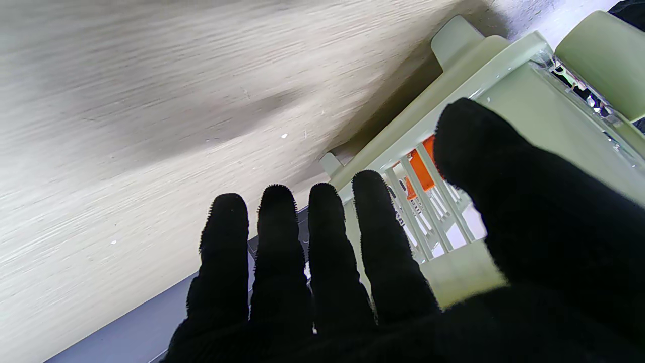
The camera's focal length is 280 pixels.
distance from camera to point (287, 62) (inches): 5.9
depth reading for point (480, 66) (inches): 7.8
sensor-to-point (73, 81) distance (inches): 3.6
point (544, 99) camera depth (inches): 7.1
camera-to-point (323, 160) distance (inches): 13.5
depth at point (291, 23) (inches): 5.0
